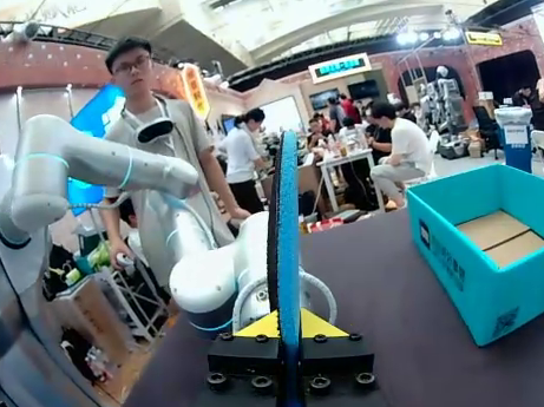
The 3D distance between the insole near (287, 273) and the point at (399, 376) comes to 0.31 m.
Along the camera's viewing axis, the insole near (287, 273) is 0.09 m out.
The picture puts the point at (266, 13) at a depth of 5.04 m.
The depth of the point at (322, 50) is 6.19 m.
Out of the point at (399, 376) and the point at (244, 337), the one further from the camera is the point at (399, 376).
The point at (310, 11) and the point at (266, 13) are 1.17 m apart.
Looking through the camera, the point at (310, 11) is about 5.07 m away.
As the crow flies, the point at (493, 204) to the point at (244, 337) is 0.71 m.
